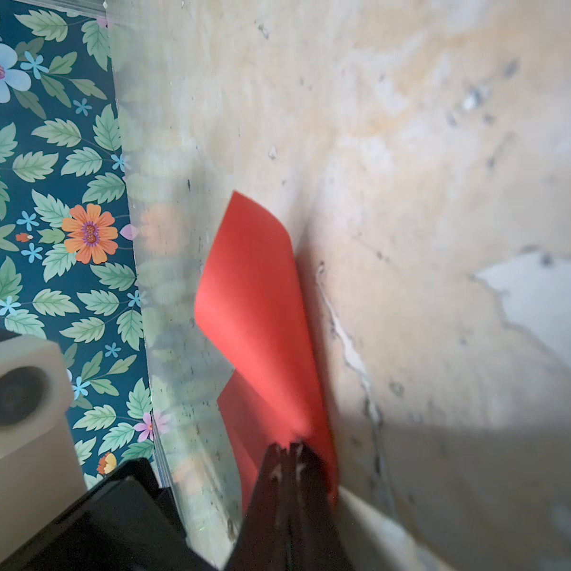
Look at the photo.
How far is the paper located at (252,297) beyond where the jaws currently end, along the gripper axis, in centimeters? ~0.6 centimeters
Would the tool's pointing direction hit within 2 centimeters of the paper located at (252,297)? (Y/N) N
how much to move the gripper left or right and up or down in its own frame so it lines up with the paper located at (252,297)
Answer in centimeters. left 0.7 centimeters; up 4.9 centimeters
